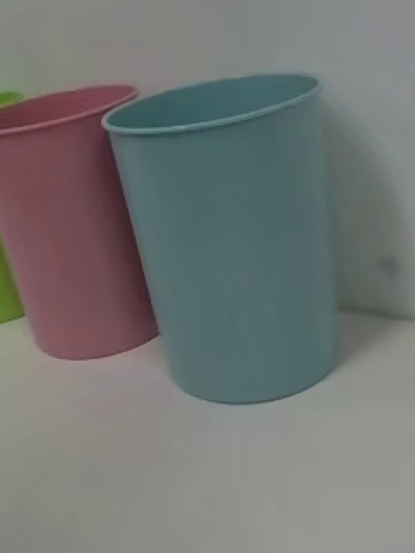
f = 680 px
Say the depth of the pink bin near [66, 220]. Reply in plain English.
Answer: The pink bin near [66, 220] has a depth from the camera of 56.4 centimetres.
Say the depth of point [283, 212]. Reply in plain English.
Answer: Point [283, 212] has a depth from the camera of 46.3 centimetres.
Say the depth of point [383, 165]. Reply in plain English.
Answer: Point [383, 165] has a depth from the camera of 55.6 centimetres.
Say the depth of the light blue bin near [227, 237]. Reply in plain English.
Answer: The light blue bin near [227, 237] has a depth from the camera of 46.4 centimetres.
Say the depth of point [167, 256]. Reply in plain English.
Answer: Point [167, 256] has a depth from the camera of 48.8 centimetres.
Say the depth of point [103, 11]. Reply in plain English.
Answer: Point [103, 11] has a depth from the camera of 64.5 centimetres.
